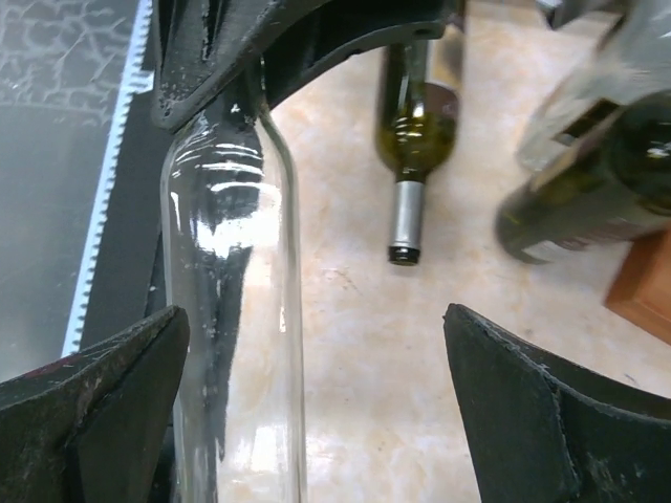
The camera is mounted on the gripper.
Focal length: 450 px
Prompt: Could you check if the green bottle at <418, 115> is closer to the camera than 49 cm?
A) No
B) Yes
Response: B) Yes

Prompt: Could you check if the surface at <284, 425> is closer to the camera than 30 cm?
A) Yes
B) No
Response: A) Yes

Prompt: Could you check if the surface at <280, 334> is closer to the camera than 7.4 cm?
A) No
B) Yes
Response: A) No

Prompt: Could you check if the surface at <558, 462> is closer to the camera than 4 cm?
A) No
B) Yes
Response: A) No

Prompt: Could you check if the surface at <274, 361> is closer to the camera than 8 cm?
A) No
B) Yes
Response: A) No

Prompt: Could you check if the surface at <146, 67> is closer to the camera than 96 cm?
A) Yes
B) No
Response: A) Yes

